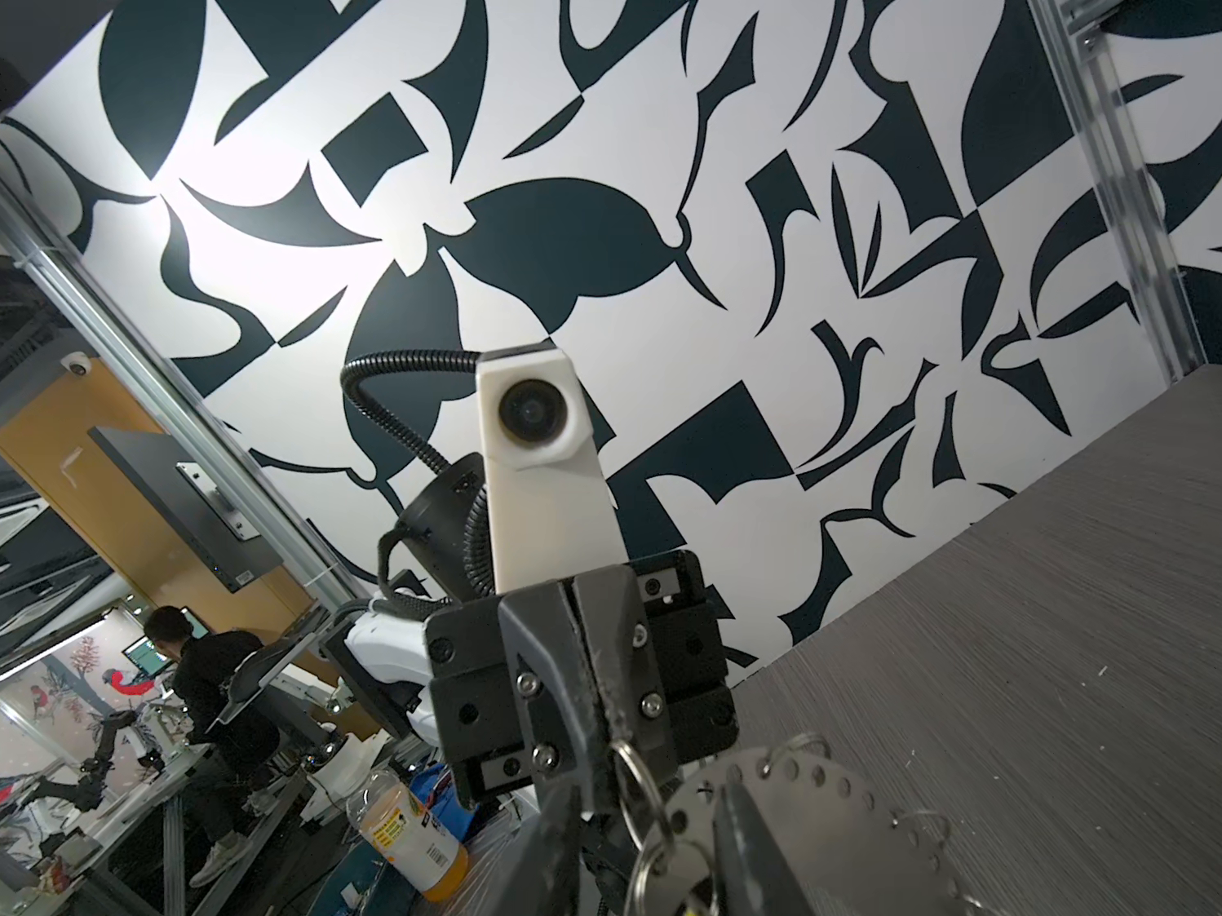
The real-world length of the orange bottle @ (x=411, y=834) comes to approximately 167 mm.
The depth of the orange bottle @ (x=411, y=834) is 678 mm.
